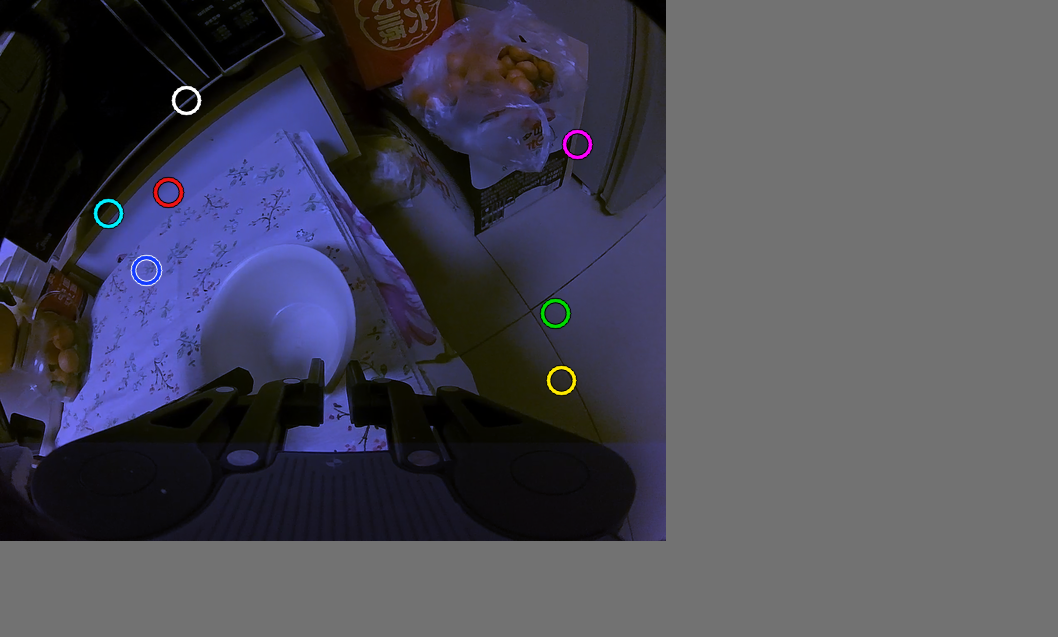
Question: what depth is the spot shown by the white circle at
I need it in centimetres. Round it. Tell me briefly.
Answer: About 25 centimetres.

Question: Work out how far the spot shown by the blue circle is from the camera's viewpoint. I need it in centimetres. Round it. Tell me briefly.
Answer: Depth: 37 centimetres.

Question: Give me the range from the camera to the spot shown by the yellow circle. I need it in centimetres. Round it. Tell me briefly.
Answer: Close to 39 centimetres.

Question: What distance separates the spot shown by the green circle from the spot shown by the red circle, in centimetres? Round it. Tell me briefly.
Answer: Around 64 centimetres, point to point.

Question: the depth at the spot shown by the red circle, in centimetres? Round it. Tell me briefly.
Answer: Around 38 centimetres.

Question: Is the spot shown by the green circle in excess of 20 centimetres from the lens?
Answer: Yes

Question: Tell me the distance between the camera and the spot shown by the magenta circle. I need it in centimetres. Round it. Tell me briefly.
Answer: It's about 39 centimetres away.

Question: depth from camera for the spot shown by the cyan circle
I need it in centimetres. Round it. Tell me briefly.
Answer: 36 centimetres, roughly.

